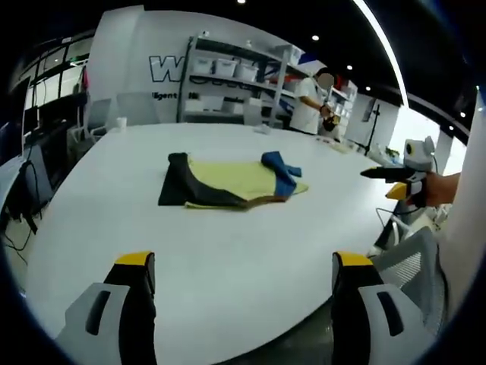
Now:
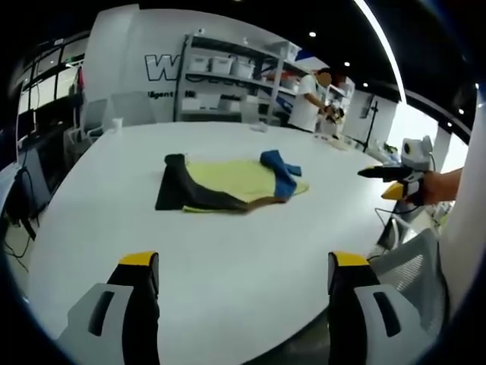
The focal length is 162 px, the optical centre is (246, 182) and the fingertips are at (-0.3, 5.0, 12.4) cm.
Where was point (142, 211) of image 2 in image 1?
[145, 207]
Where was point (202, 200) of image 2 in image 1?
[204, 197]
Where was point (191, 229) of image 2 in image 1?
[193, 224]
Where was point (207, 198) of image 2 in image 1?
[209, 195]
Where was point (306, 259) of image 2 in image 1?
[306, 257]
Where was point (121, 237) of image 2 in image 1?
[122, 232]
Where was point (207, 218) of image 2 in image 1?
[209, 215]
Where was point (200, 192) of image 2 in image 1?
[202, 190]
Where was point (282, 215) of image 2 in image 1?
[282, 214]
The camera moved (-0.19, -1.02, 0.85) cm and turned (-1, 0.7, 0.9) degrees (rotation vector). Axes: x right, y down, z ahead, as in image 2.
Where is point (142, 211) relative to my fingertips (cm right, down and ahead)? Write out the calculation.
Match in image 1: (145, 207)
Lens distortion: too large to triangulate
Estimated depth ≈ 27.9 cm
Right of the camera ≈ -21.4 cm
Down from the camera ≈ 6.0 cm
Offset = (right, down, depth) − fingertips = (-21.4, 6.0, 27.9) − (-0.3, 5.0, 12.4) = (-21.1, 1.0, 15.5) cm
Between the fingers? no
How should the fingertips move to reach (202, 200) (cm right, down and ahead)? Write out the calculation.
Match in image 1: (204, 197)
Lens distortion: small
Corrected for the turn = (204, 197) rotated by (1, -0.7, -0.9) degrees = (202, 195)
Shift in y = 195 − 200 = -5 px, too small to triangulate
Estimated depth ≈ 33.5 cm
Right of the camera ≈ -9.4 cm
Down from the camera ≈ 3.8 cm
Offset = (right, down, depth) − fingertips = (-9.4, 3.8, 33.5) − (-0.3, 5.0, 12.4) = (-9.1, -1.2, 21.1) cm
Between the fingers? no
